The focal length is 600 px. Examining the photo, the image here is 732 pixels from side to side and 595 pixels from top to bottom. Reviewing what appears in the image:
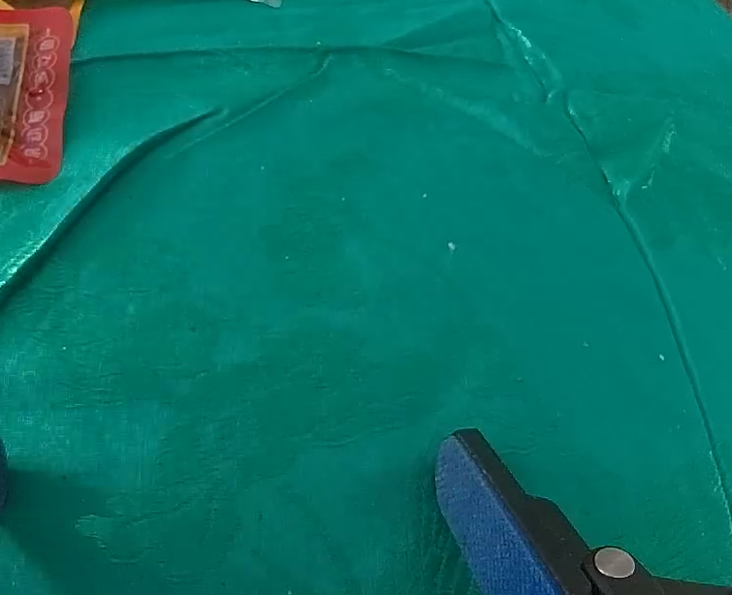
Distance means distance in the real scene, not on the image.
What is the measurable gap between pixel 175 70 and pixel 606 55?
0.20 m

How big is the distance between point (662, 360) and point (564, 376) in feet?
0.12

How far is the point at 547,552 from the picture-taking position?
0.268 feet

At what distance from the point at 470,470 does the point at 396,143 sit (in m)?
0.11

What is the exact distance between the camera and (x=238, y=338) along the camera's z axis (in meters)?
0.14

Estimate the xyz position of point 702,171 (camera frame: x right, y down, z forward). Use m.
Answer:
(0.143, -0.048, 0.217)

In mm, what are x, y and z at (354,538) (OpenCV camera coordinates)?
(0, 48, 115)

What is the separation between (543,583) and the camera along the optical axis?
0.08m

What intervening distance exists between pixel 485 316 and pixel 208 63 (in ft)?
0.42

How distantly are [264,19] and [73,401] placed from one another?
0.17 meters

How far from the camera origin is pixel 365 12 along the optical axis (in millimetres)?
237

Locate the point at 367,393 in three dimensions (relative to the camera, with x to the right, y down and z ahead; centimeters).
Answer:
(0.1, 2.2, 13.4)

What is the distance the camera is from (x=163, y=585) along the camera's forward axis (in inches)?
3.98

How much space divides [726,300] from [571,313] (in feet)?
0.23

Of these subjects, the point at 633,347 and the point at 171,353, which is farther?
the point at 633,347

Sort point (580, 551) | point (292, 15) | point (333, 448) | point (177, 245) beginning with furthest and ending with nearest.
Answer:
point (292, 15), point (177, 245), point (333, 448), point (580, 551)

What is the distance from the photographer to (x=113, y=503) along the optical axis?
10.8 cm

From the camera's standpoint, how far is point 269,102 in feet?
0.62

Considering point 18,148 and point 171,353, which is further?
point 18,148

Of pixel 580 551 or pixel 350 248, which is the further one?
pixel 350 248

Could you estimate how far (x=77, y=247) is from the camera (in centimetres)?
14.1

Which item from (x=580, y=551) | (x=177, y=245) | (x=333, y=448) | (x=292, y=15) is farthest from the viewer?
(x=292, y=15)

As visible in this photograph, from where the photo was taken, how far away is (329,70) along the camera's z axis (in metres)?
0.20
